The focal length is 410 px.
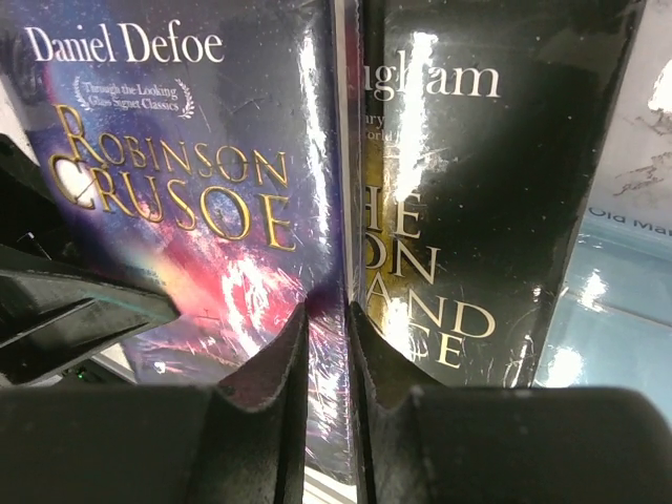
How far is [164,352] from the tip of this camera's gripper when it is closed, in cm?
10.6

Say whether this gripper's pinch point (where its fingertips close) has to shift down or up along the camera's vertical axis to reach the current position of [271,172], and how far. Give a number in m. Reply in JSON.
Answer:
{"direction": "up", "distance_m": 0.045}

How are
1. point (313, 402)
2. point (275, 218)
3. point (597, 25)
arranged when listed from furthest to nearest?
point (313, 402)
point (275, 218)
point (597, 25)

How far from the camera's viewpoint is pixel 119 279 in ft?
0.62

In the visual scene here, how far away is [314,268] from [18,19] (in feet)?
0.41

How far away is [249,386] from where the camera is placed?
76 mm

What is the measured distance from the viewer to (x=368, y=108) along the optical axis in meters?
0.12

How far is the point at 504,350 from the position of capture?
0.439ft

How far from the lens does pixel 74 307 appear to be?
177 mm

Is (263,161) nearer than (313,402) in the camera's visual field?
Yes

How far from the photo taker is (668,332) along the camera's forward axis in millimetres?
123

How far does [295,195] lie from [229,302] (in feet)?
0.21

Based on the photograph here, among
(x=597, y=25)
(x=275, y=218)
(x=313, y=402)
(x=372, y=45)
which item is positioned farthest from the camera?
(x=313, y=402)

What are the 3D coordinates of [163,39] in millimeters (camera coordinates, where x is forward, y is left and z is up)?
(114, 48, 60)

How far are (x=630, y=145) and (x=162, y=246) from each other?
6.47 inches

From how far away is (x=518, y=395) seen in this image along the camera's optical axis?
3.4cm

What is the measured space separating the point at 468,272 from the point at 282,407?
0.08 meters

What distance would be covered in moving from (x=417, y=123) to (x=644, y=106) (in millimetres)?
61

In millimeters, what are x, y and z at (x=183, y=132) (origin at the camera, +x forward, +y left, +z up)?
(128, 47, 38)

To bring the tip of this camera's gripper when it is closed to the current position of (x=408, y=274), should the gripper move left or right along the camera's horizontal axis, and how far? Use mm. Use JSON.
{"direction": "right", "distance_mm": 27}

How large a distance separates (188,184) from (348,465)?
14.4 centimetres

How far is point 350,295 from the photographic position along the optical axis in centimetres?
14.1

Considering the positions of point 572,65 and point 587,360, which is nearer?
point 572,65

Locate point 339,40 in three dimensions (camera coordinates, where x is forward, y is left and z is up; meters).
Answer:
(0.100, -0.001, 0.052)

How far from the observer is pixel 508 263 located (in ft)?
0.39

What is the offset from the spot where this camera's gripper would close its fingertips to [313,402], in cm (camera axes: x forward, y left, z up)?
(2.4, 0.7, -4.2)

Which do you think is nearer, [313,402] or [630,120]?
[630,120]
